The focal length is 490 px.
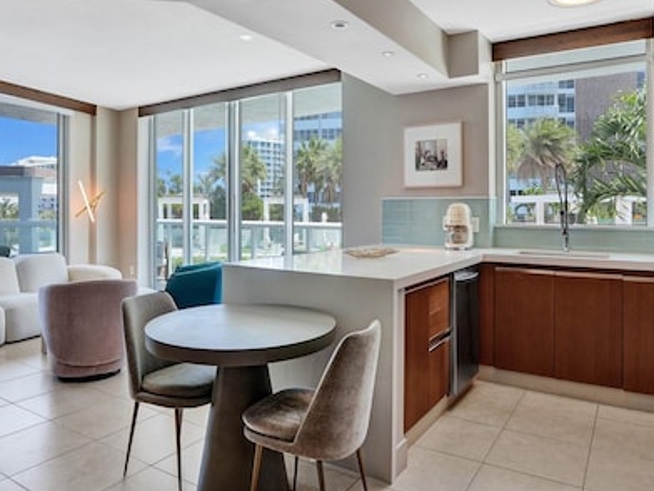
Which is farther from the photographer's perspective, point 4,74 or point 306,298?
point 4,74

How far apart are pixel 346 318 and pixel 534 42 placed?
9.87ft

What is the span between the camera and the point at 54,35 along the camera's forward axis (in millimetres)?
4060

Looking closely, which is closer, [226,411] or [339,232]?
[226,411]

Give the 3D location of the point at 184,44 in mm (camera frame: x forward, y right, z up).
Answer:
(4281, -1279, 1806)

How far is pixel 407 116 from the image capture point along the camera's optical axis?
4.52 m

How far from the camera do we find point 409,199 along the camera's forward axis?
14.9ft

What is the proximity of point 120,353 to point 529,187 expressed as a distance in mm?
3688

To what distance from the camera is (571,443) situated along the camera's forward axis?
285cm

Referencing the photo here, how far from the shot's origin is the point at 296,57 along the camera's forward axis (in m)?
4.68

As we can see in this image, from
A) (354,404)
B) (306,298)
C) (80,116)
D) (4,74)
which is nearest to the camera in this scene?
(354,404)

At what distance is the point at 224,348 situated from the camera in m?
1.84

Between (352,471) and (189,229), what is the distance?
4873 millimetres

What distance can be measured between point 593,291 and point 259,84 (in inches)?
162

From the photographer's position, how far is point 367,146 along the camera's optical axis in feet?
15.6

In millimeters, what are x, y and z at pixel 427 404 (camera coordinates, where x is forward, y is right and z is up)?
(2887, 578, -907)

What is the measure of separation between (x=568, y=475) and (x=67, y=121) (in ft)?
22.7

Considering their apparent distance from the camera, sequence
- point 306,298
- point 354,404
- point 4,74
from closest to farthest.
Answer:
point 354,404 → point 306,298 → point 4,74

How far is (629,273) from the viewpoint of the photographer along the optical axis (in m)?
3.23

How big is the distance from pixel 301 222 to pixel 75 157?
3.47 m

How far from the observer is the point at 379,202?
4734 millimetres

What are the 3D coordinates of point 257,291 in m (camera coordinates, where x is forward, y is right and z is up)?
(2.80, -0.40, -0.25)

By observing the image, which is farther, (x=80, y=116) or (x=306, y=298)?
(x=80, y=116)
